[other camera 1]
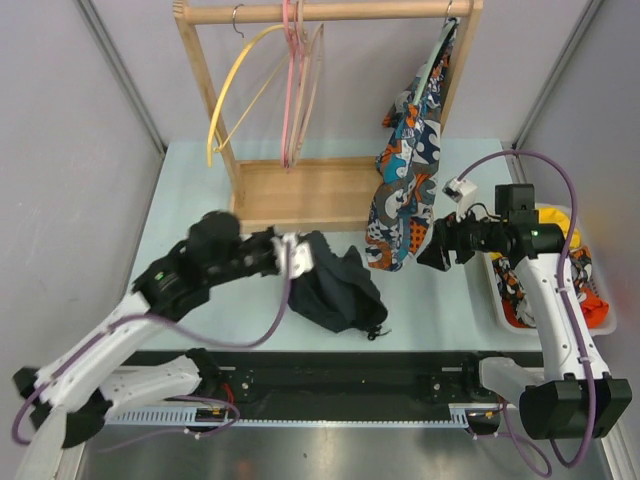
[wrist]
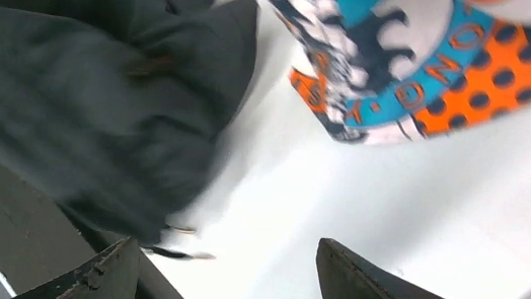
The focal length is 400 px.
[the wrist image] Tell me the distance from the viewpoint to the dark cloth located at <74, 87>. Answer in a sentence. The distance between the camera and the dark cloth located at <74, 87> comes out to 28.5 centimeters.
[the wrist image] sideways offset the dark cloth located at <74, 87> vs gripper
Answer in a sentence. For the fingers to line up with the dark cloth located at <74, 87>, the hand should shift 11.2 centimeters left.
